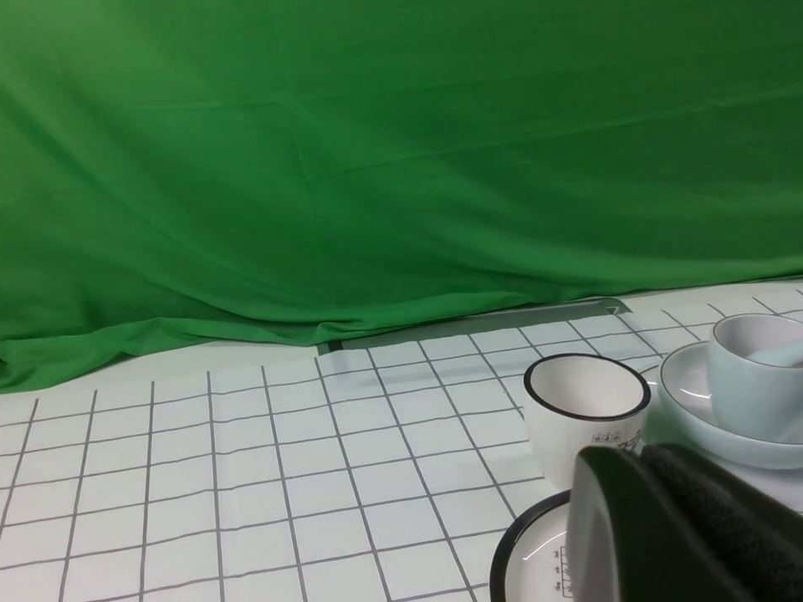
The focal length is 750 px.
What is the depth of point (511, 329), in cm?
69.6
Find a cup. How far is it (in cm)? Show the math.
Position in the image: (580, 395)
Endpoints: (530, 434), (646, 382)
Size in pixels = √((646 − 530)² + (434 − 382)²) = 127 px
Physical size ≈ 8.0 cm
Distance from the camera = focal length × physical size ÷ size in pixels = 750 × 8.0 ÷ 127 = 47.2 cm
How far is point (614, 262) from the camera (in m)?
0.733
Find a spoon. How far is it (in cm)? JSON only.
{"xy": [785, 356], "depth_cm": 48.4}
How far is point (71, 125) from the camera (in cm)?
61.4
